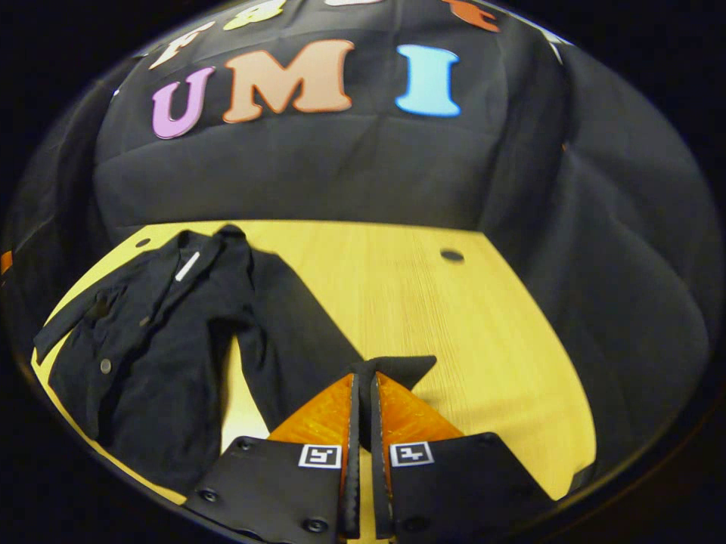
Question: At which pixel can you see a white tag, and how far away, in centimeters?
Answer: column 187, row 266, 39 centimetres

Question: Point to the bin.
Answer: Not found.

Question: Along the viewing direction, how far away is the spot at pixel column 256, row 446? Round it.
Answer: Around 6 centimetres.

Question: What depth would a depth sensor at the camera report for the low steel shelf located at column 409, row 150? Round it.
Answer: Can't see any low steel shelf.

Question: How far does the spot at pixel column 417, row 387 lie from the point of view of this shot? Round it.
Answer: Around 24 centimetres.

Question: i need the depth for the yellow wooden table located at column 455, row 325
Round it.
Answer: Around 33 centimetres.

